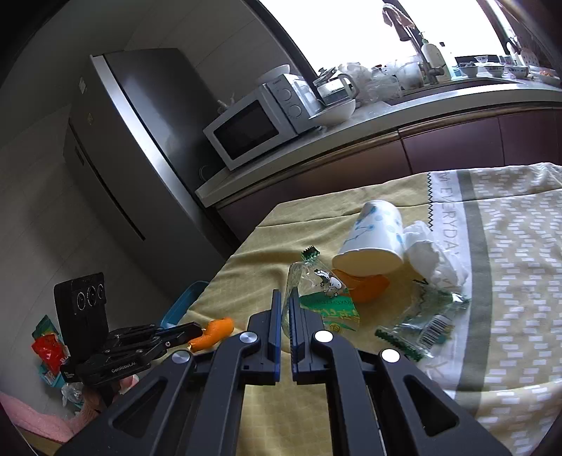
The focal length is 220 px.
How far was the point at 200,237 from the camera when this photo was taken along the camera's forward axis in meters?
0.858

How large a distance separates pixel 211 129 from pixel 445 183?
90.9 cm

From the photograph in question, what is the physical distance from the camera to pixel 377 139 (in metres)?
0.493

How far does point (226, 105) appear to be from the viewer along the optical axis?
0.913 meters

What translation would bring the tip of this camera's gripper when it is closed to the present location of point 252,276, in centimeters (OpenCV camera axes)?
(-5.1, 1.8, 21.9)

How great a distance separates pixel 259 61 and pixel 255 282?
115.7cm

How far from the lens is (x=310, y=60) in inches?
34.08

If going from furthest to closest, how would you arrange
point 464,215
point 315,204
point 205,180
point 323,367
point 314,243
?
point 205,180 > point 315,204 > point 314,243 > point 464,215 > point 323,367

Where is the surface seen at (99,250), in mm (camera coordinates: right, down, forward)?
(-1300, 49, 1118)

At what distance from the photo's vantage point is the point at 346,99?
0.823m

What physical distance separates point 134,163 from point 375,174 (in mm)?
904

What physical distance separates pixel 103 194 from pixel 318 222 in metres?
1.261

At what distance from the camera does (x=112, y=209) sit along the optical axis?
97.6cm

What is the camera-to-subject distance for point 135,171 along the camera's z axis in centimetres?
72.0

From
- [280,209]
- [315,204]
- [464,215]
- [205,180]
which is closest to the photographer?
[464,215]

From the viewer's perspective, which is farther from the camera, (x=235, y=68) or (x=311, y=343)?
(x=235, y=68)

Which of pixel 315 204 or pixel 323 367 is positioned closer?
pixel 323 367

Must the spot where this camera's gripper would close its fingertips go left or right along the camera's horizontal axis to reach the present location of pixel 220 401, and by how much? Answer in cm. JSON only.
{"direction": "left", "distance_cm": 1.9}

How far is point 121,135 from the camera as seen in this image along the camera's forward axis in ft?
2.007

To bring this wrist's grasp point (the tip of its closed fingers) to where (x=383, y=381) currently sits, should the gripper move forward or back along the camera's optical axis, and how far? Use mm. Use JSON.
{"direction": "back", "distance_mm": 72}

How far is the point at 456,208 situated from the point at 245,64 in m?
1.223

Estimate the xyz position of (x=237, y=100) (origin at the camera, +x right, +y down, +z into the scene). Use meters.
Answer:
(-0.231, -0.739, 0.919)

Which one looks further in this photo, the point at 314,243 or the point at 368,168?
the point at 368,168

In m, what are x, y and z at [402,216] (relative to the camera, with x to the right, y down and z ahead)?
(0.164, -0.037, 0.263)

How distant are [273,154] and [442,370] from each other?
30.16 inches

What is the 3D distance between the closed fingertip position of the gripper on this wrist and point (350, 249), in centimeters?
10.9

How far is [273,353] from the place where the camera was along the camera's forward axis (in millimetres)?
75
